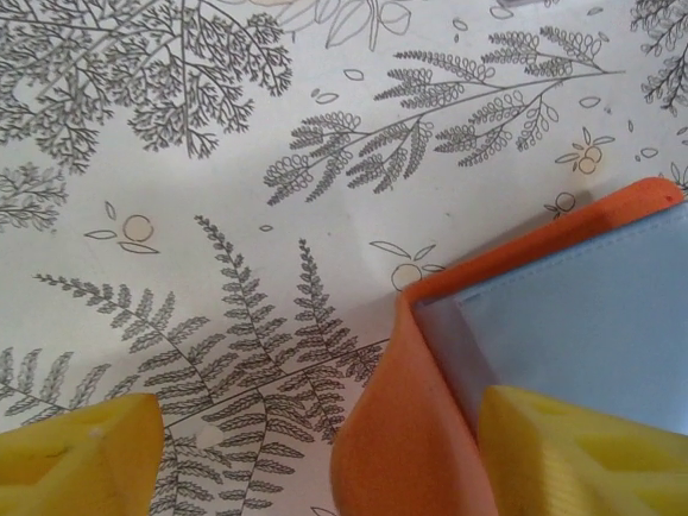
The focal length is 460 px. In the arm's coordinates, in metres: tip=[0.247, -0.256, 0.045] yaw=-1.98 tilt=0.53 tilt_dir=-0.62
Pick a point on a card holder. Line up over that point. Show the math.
Card holder: at (569, 315)
Going straight down, the gripper lands at: (305, 378)
Error right in the picture ≈ 0.059 m
Error up in the picture ≈ 0.017 m
Picture right, in the arm's axes = (cos(yaw), sin(yaw)) = (cos(-1.98), sin(-1.98)) = (-0.398, -0.917)
Picture up, in the arm's axes = (-sin(yaw), cos(yaw)) = (0.917, -0.398)
Move = error right × picture right + error up × picture up = 0.059 × (-0.398, -0.917) + 0.017 × (0.917, -0.398) = (-0.008, -0.061) m
Goal = tip + move = (0.247, -0.256) + (-0.008, -0.061) = (0.239, -0.317) m
Length of the move = √((-0.008)² + (-0.061)²) = 0.062 m
Lined up already (within 0.02 m)? 0.062 ≥ 0.02, so no
